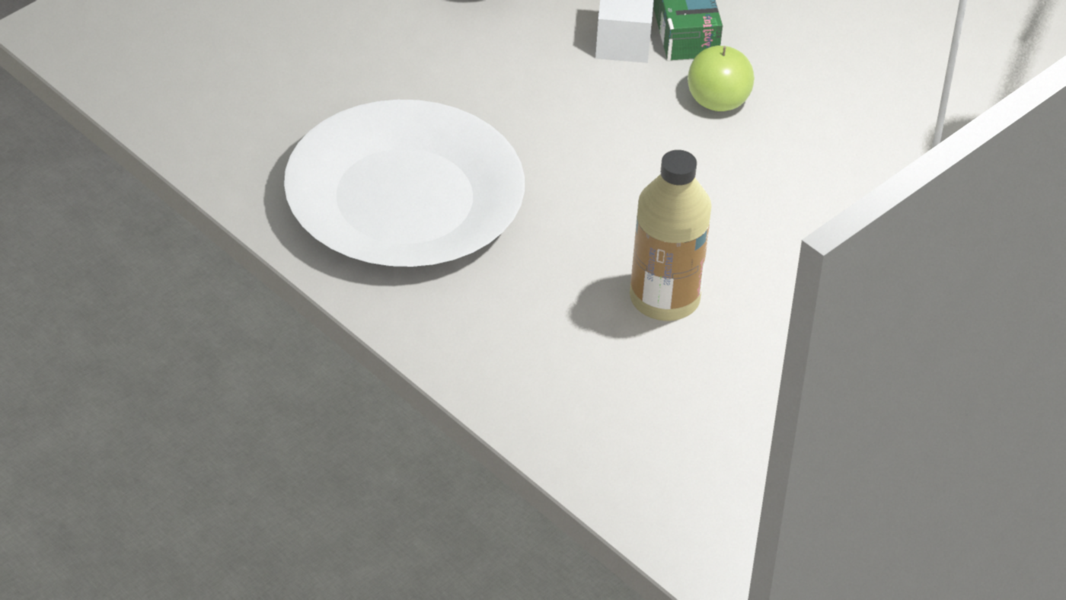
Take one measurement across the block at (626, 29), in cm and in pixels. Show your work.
True size ~ 5.0 cm
Edge pixels: (597, 27), (650, 31)
Size in pixels = sqrt((650 - 597)**2 + (31 - 27)**2) = 53 px
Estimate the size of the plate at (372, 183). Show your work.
True size ~ 21.4 cm
Edge pixels: (284, 183), (524, 183)
Size in pixels = 524 - 284 = 240 px
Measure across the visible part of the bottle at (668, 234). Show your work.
True size ~ 6.2 cm
Edge pixels: (635, 231), (707, 238)
Size in pixels = sqrt((707 - 635)**2 + (238 - 231)**2) = 72 px
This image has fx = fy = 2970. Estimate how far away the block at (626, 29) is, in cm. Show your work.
Depth = focal length * true size / size in pixels = 2970 * 5.0 / 53 = 280.2 cm
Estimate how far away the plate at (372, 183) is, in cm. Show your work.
Depth = focal length * true size / size in pixels = 2970 * 21.4 / 240 = 264.8 cm
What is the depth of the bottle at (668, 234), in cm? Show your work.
Depth = focal length * true size / size in pixels = 2970 * 6.2 / 72 = 255.8 cm
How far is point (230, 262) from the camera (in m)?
3.81
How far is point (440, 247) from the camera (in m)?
2.62
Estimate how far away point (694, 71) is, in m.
2.74
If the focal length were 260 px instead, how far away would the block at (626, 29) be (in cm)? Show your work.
Depth = focal length * true size / size in pixels = 260 * 5.0 / 53 = 24.5 cm
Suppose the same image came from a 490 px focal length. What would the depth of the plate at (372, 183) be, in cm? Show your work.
Depth = focal length * true size / size in pixels = 490 * 21.4 / 240 = 43.7 cm
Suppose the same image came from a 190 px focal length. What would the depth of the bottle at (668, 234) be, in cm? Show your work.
Depth = focal length * true size / size in pixels = 190 * 6.2 / 72 = 16.4 cm
